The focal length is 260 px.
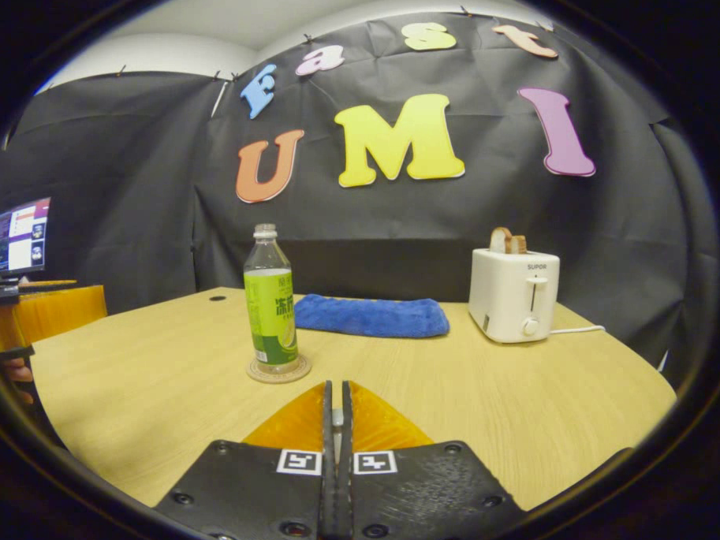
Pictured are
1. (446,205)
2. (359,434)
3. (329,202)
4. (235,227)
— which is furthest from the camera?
(235,227)

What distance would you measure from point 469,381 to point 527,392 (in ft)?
0.266

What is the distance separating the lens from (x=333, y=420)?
0.098m

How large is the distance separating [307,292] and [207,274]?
21.37 inches

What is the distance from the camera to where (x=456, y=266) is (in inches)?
23.50

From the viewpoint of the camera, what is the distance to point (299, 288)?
2.538 feet

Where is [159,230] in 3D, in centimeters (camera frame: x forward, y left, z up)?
(82.0, 86.1, 20.0)

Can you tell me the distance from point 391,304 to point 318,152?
1.920 feet

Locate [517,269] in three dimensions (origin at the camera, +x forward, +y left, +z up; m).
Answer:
(0.334, -0.245, 0.002)

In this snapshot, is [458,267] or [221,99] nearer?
[458,267]

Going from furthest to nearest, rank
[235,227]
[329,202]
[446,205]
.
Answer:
[235,227] → [329,202] → [446,205]

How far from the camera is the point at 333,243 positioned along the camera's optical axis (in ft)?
2.335

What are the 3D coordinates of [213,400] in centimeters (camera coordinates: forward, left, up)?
(20.6, 15.9, -16.3)

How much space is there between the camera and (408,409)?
0.217 m

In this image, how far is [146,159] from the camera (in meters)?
0.704

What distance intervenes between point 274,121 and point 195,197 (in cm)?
54.3

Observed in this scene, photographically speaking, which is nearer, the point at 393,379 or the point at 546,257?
the point at 393,379

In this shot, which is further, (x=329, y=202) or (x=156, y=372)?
(x=329, y=202)

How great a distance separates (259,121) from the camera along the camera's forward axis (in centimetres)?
83.9

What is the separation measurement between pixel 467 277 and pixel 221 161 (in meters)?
1.093

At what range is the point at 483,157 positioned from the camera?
52.6 cm

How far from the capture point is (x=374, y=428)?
0.091 m

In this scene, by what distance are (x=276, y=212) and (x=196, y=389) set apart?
69.0 centimetres
